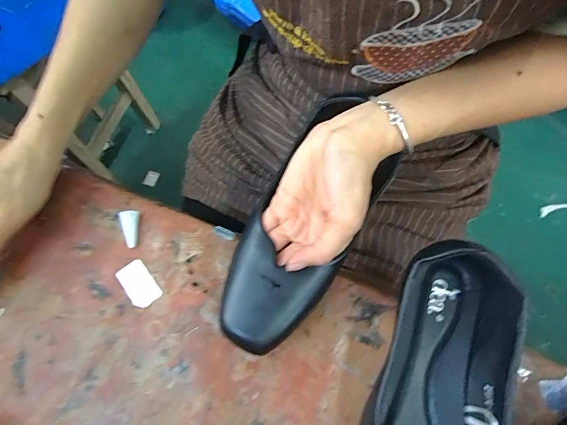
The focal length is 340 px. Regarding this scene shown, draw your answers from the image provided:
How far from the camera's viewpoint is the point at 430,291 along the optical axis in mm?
265

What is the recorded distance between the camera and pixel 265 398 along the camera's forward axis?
9.82 inches

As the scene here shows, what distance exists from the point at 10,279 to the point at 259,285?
217mm

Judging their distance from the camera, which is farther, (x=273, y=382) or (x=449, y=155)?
(x=449, y=155)

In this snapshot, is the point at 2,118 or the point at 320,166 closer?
the point at 320,166

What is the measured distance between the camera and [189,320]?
269mm

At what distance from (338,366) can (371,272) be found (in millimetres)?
127

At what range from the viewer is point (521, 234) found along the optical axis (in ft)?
3.515

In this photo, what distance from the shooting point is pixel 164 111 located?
3.938 ft

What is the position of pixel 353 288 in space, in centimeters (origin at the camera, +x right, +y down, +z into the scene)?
(5.7, 6.3, 28.0)

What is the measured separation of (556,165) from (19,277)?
141.1 centimetres

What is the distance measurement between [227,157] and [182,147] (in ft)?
2.915

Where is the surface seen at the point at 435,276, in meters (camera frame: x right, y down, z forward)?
(0.118, 0.050, 0.268)

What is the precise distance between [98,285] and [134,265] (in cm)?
3.4

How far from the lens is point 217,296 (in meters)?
0.278

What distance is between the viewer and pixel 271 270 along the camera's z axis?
25.8 centimetres

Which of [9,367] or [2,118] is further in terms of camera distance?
[2,118]

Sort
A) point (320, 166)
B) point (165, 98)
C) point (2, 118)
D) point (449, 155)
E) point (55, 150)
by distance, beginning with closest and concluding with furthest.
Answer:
point (320, 166) → point (55, 150) → point (449, 155) → point (2, 118) → point (165, 98)

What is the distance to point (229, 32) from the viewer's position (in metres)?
1.337

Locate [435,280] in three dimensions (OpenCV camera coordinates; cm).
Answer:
(11.8, 5.3, 26.7)

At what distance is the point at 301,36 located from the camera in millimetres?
255

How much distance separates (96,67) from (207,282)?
223 millimetres

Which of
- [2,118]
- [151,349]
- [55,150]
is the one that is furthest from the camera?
[2,118]
